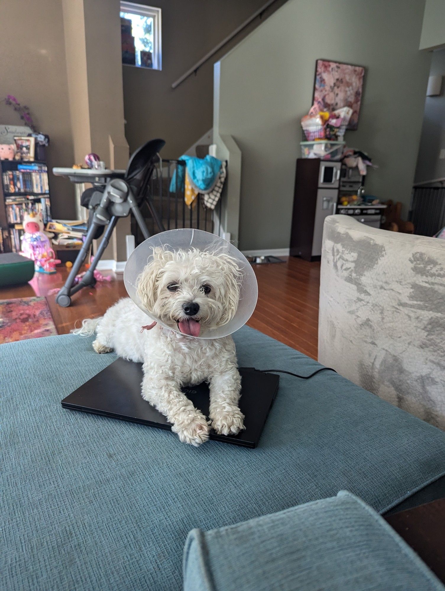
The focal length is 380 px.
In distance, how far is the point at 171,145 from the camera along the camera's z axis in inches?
230

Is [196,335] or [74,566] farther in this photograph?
[196,335]

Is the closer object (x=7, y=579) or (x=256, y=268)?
(x=7, y=579)

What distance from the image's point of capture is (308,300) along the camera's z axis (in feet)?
11.1

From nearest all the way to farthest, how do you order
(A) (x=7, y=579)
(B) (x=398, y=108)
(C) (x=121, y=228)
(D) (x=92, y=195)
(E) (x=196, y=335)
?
(A) (x=7, y=579) < (E) (x=196, y=335) < (D) (x=92, y=195) < (C) (x=121, y=228) < (B) (x=398, y=108)

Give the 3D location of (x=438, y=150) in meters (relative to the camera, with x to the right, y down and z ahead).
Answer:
(3.76, -2.52, 6.57)

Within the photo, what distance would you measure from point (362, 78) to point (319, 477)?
5.68 m

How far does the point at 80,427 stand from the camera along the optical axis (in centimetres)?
91

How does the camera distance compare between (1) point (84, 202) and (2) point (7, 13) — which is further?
(2) point (7, 13)

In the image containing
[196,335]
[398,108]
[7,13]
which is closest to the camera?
[196,335]

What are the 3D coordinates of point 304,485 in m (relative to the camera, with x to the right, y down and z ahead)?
(0.17, 0.38, 0.76)

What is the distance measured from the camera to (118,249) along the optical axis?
3.96m

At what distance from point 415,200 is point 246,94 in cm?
404

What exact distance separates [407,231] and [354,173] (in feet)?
3.90

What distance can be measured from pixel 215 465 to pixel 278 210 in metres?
4.69

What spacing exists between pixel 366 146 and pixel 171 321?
5.39 metres

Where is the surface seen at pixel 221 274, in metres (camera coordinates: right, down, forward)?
(0.00, -0.05, 0.98)

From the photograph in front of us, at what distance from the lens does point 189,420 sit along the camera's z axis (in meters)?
0.89

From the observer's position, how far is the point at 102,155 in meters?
3.92

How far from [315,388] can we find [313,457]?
0.31 m

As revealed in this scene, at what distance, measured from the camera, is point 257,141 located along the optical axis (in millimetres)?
4773

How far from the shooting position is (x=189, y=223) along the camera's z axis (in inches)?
194

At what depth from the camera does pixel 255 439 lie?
2.80 ft
